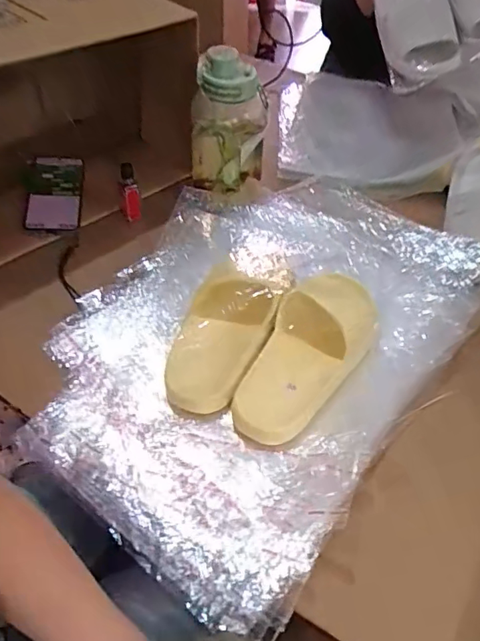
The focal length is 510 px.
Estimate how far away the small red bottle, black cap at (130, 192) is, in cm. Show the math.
Edge pixels: (127, 162), (133, 221)
Real span parallel to the image plane ≈ 8.7 cm
Span in pixels = √((133 - 127)² + (221 - 162)²) = 59 px
Distance from the camera = focal length × real span / span in pixels = 510 × 8.7 / 59 = 75.2 cm
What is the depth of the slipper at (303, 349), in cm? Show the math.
Edge pixels: (349, 277), (264, 445)
Real span parallel to the image plane ≈ 19.9 cm
Span in pixels = √((349 - 264)² + (445 - 277)²) = 188 px
Distance from the camera = focal length × real span / span in pixels = 510 × 19.9 / 188 = 54.0 cm
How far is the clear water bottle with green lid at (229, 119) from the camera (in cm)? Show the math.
Edge pixels: (227, 45), (227, 192)
Real span parallel to the image plane ≈ 21.6 cm
Span in pixels = 192 - 45 = 147 px
Distance from the camera = focal length × real span / span in pixels = 510 × 21.6 / 147 = 74.9 cm
